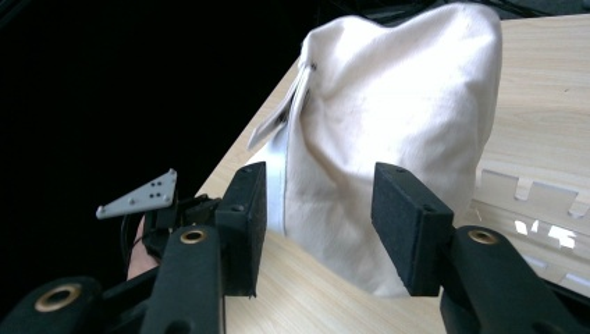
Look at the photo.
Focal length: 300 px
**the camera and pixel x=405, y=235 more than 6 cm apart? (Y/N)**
Y

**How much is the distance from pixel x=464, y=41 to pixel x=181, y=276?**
17.3 cm

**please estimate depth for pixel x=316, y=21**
167.1 cm

